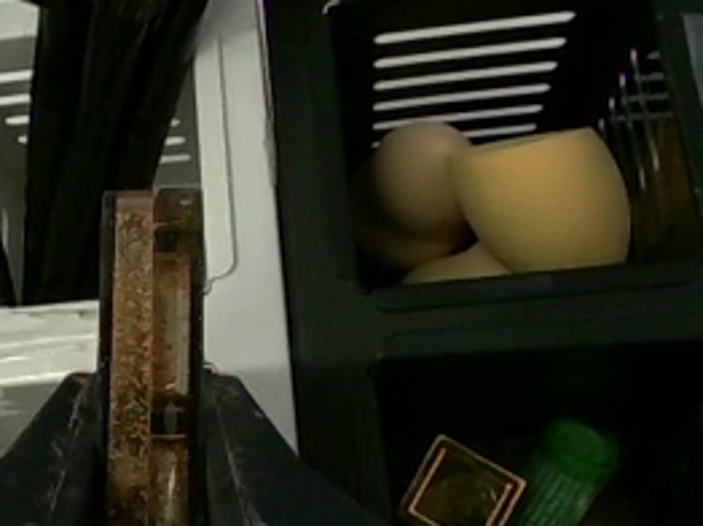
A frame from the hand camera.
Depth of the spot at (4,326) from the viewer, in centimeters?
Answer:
23.5
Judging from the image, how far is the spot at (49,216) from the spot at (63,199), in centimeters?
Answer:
1.0
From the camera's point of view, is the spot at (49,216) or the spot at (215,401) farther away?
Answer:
spot at (49,216)
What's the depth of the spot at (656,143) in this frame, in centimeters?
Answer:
26.8
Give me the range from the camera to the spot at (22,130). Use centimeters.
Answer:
31.0
